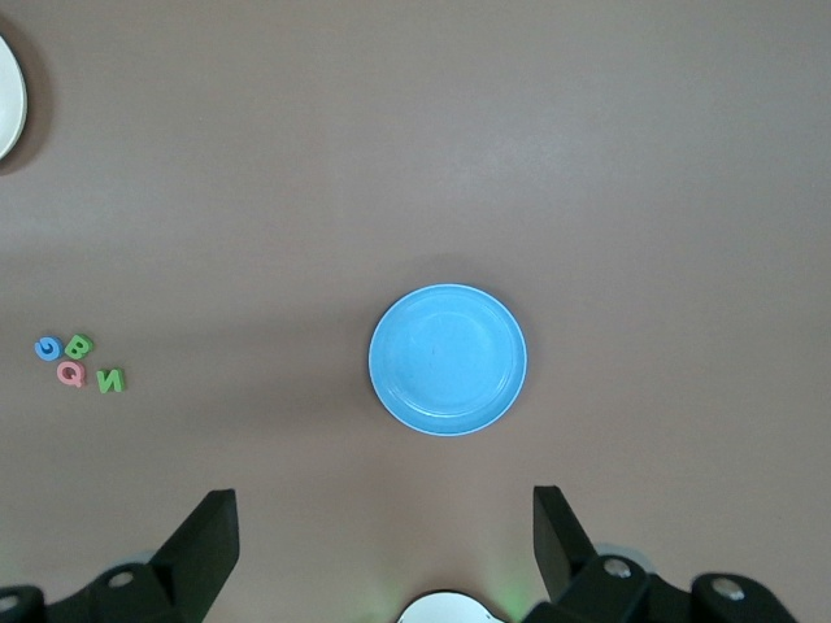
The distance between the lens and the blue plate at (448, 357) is 65.4 centimeters.
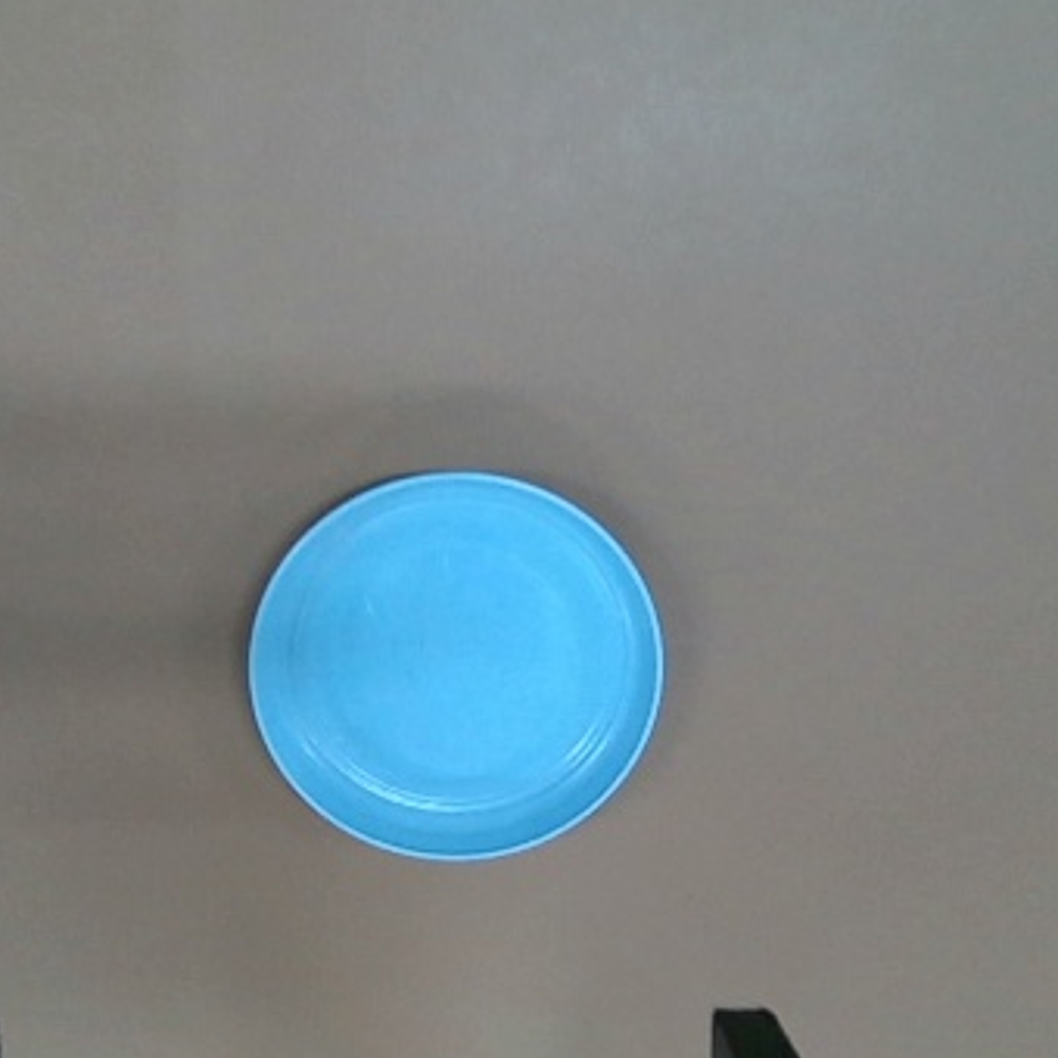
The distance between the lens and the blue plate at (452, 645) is 59.8 centimeters.
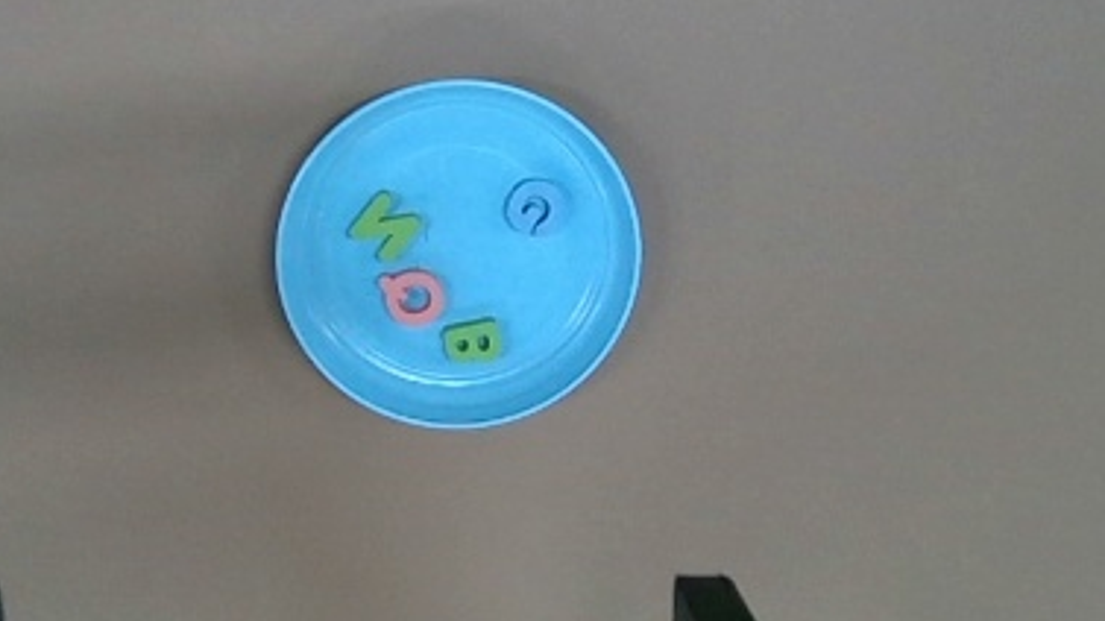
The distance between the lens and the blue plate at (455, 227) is 63.6 centimeters.
